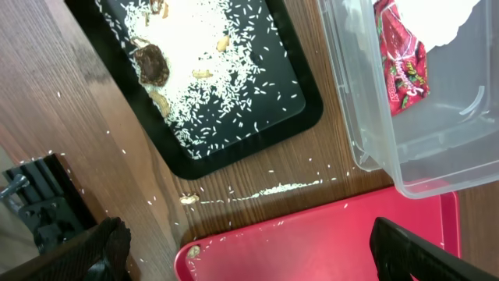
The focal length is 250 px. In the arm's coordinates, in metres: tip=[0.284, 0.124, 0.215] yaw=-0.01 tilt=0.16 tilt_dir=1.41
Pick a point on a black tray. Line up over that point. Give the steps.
Black tray: at (233, 117)
Going straight down, the gripper lands at: (244, 114)
Gap right in the picture ≈ -0.013 m
Gap up in the picture ≈ -0.004 m
Picture right, in the arm's axes = (cos(yaw), sin(yaw)) = (cos(-0.01), sin(-0.01)) = (1.000, -0.010)
Picture up, in the arm's axes = (-sin(yaw), cos(yaw)) = (0.010, 1.000)
Move = gap right · picture right + gap up · picture up = -0.013 · (1.000, -0.010) + (-0.004) · (0.010, 1.000) = (-0.013, -0.004) m
Target = tip + move = (0.284, 0.124) + (-0.013, -0.004) = (0.271, 0.120) m
Length of the move = √((-0.013)² + (-0.004)²) = 0.014 m
Lined up already (within 0.02 m)? 0.014 < 0.02, so yes
